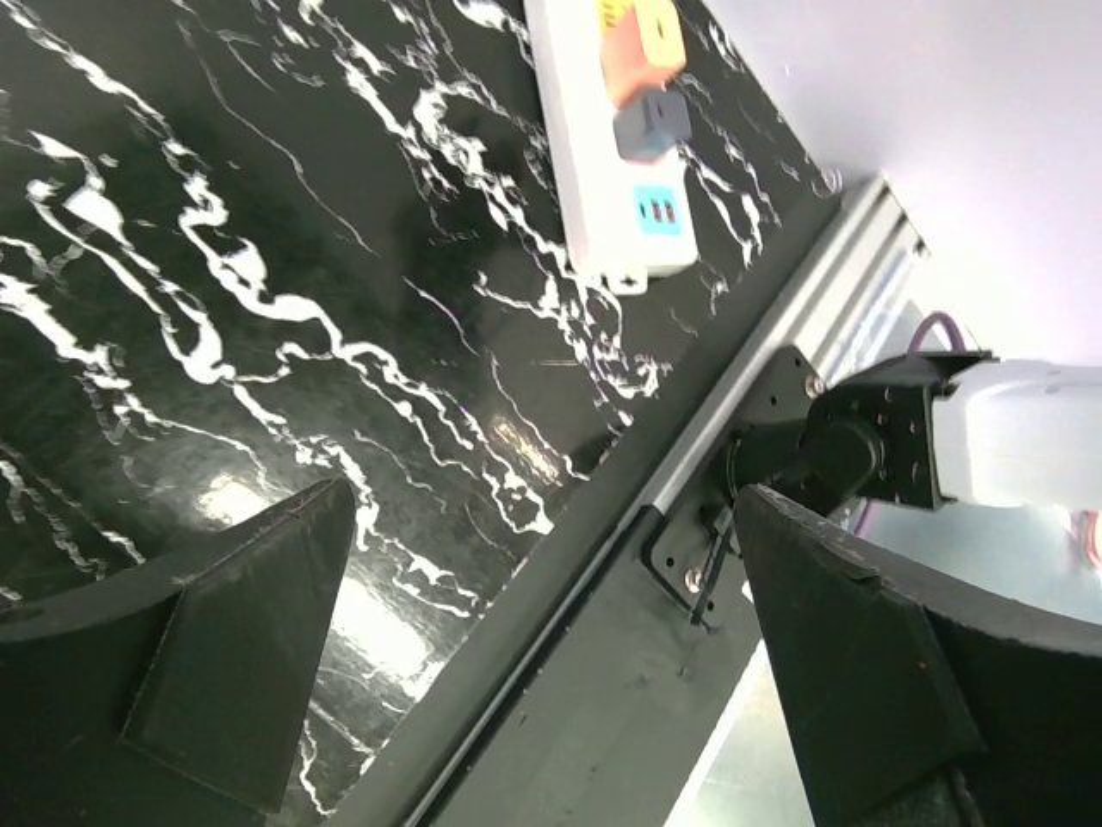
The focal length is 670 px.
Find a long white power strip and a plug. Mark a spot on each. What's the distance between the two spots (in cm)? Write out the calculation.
Long white power strip: pixel (625, 211), depth ≈ 39.0 cm
Plug: pixel (644, 43), depth ≈ 35.7 cm
Offset across the image ≈ 8.0 cm
Depth offset = 39.0 - 35.7 = 3.3 cm
Total distance = sqrt(offset across the image^2 + depth offset^2) = sqrt(8.0^2 + 3.3^2) = 8.7 cm
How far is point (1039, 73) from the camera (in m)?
0.46
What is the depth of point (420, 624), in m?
0.33
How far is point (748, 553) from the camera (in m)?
0.14
